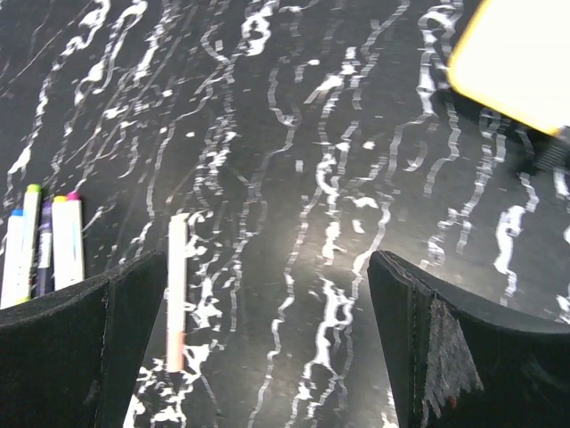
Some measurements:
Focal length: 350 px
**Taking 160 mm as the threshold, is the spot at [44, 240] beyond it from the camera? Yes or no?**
Yes

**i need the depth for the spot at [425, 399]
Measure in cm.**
Maybe 9.3 cm.

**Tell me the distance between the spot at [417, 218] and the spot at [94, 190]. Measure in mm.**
279 mm or so.

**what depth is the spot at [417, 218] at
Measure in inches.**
10.7 in.

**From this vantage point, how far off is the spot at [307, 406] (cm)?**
It's roughly 25.9 cm from the lens.

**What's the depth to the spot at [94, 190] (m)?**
Somewhere near 0.314 m.

